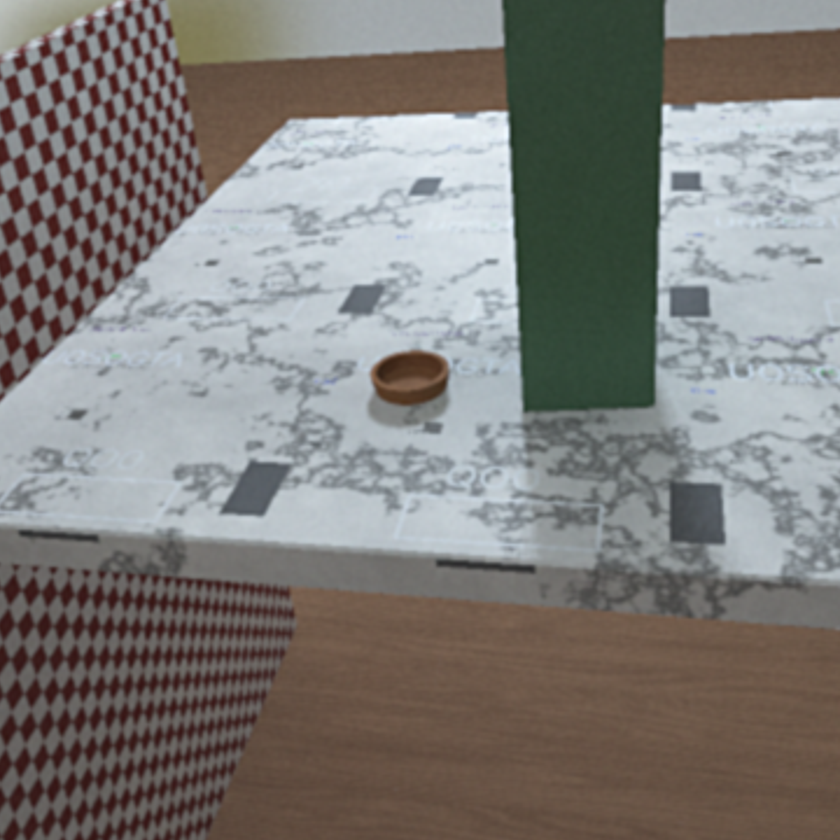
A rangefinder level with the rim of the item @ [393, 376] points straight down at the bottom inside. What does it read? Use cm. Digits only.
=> 0.9
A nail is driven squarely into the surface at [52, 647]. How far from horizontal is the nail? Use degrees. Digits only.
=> 0
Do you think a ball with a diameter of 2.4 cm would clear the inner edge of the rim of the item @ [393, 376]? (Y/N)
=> Y
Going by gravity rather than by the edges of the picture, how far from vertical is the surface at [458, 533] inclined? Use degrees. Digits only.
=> 90
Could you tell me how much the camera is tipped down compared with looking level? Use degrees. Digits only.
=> 33
